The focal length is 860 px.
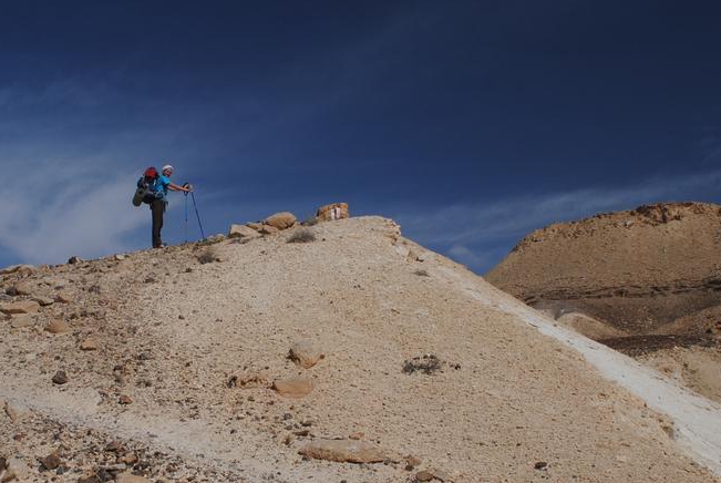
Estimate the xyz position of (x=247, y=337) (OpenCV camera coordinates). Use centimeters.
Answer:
(-155, 131, 1154)

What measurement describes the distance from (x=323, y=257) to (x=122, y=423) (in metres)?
5.34

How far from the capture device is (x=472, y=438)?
9.63 m

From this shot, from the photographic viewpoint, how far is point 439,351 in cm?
1170

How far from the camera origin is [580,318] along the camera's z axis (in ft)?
132

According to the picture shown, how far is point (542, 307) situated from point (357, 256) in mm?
45466

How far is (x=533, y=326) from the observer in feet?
44.6

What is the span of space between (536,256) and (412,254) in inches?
2557

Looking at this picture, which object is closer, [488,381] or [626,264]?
[488,381]

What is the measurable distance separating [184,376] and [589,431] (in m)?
4.89

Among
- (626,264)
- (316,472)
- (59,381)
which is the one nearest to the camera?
(316,472)

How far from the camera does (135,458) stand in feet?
28.1

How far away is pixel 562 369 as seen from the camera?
11.9 m

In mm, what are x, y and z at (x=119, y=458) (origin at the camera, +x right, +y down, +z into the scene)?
(-2475, 2223, 8576)

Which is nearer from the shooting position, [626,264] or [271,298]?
[271,298]

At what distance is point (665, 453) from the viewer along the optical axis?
1009 centimetres

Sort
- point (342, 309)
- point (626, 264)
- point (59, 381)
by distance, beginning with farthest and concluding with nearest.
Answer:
point (626, 264) > point (342, 309) > point (59, 381)

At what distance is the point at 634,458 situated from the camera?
31.8 feet

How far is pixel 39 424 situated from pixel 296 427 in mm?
2863

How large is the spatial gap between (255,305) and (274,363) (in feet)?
5.61

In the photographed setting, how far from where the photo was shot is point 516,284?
74.1 m

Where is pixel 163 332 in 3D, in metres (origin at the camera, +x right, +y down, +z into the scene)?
(-2.74, 1.27, 11.68)

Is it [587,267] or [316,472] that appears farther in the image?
[587,267]
